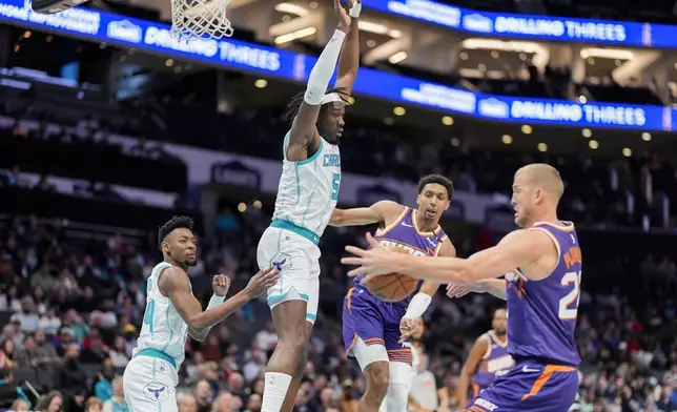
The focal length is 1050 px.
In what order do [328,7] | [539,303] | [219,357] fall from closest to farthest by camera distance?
[539,303] < [219,357] < [328,7]

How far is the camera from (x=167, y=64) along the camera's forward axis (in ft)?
98.7

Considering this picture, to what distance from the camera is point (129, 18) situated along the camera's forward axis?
81.4 ft

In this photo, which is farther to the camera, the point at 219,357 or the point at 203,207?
the point at 203,207

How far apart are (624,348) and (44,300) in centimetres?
1474

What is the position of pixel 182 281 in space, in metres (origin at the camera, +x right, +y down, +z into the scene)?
(-1.20, 0.58, 8.08)

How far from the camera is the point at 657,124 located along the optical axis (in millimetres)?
33531

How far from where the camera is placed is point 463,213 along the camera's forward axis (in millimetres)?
33062

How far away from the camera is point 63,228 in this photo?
2270 cm

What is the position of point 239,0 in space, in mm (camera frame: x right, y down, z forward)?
(-2990, -6186, 31672)

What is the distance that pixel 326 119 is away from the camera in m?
8.38

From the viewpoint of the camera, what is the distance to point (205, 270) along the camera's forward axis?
76.4ft

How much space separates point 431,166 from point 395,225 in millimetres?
24112

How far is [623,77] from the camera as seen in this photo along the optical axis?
39.2 m

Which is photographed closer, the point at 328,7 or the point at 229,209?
the point at 229,209

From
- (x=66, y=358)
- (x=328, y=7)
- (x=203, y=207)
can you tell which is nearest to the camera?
(x=66, y=358)

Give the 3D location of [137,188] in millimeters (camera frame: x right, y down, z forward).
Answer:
(-4732, -408, 24734)

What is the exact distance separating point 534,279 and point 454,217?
2649 cm

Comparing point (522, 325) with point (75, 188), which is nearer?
point (522, 325)

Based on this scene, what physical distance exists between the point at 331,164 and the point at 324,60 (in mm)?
893

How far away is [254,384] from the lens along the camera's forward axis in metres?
16.5

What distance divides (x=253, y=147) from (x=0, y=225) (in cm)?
877

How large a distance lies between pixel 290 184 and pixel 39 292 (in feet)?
38.5
